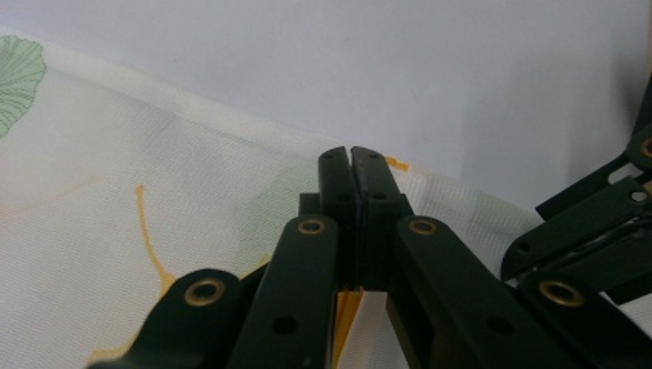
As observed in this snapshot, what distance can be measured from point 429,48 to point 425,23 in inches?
0.57

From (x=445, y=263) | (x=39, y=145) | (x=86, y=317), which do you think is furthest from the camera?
(x=39, y=145)

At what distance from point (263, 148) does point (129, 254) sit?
0.054 metres

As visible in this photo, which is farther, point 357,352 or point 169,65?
point 169,65

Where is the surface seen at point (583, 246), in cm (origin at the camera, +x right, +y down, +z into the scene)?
(6.6, 1.6, 8.4)

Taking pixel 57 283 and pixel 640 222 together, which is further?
pixel 57 283

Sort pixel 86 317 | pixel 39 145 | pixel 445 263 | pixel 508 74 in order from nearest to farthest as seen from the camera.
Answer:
pixel 445 263 < pixel 86 317 < pixel 39 145 < pixel 508 74

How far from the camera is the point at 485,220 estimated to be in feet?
0.367

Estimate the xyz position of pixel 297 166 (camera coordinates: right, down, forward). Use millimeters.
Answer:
(-9, -6, 116)

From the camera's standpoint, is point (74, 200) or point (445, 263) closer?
point (445, 263)

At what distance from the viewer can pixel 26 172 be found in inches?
4.35

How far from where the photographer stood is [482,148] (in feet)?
0.407

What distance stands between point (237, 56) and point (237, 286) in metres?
0.104

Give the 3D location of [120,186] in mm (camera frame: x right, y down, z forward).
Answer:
(-67, 1, 110)

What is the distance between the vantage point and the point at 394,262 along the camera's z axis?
0.247 feet

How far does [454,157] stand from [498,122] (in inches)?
1.02

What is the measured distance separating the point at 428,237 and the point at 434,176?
2.13 inches

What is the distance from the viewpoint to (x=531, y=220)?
11.3 centimetres

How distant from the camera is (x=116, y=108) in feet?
0.399

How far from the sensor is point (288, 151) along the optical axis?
4.65 inches

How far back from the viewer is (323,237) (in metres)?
0.068

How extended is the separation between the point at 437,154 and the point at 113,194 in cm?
11.3

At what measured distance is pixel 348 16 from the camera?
14.7cm
